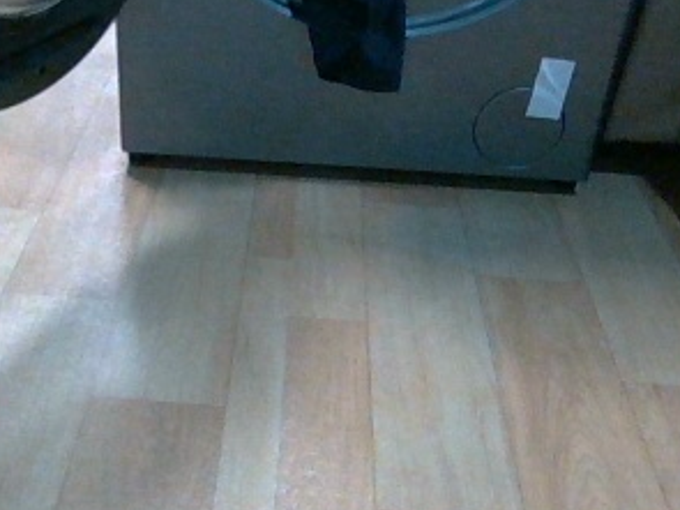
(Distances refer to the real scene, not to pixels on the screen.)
the point at [107, 395] → the point at [639, 460] length ... 50.5 cm
the point at [614, 358] / the point at [552, 255] distance ... 19.1 cm
farther from camera (the point at [86, 351] vs the point at [349, 259]) ... the point at [349, 259]
nearer to lens (the point at [148, 271] / the point at [639, 460]) ... the point at [639, 460]
depth of the point at [614, 358] ... 100.3 cm
range to the point at [552, 255] ... 115.5 cm
the point at [107, 395] distance from lens ... 87.0 cm
distance from the point at [349, 259] to the point at [86, 351] ... 33.7 cm
